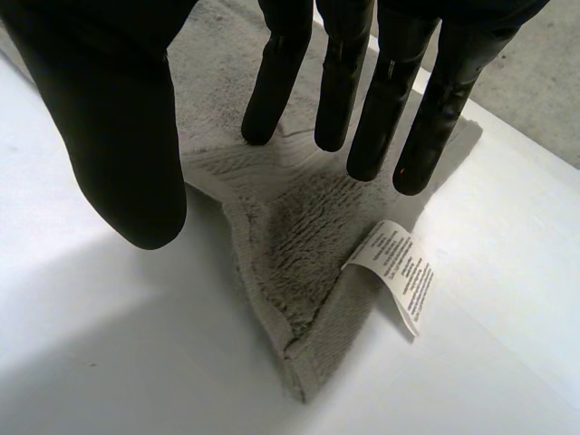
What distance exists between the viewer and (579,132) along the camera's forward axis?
54.4cm

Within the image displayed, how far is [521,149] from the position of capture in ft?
1.719

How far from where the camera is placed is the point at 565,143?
21.99 inches

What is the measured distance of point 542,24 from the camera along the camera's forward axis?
0.534 metres

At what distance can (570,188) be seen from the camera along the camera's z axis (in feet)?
1.577

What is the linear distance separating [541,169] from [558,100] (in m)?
0.140

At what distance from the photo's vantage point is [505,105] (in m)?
0.593

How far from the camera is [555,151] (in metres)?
0.569

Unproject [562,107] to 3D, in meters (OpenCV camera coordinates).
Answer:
(0.427, -0.166, 0.548)

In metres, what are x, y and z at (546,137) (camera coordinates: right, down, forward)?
(0.420, -0.125, 0.571)

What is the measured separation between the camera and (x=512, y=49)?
56.6 centimetres

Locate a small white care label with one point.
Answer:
(402, 273)
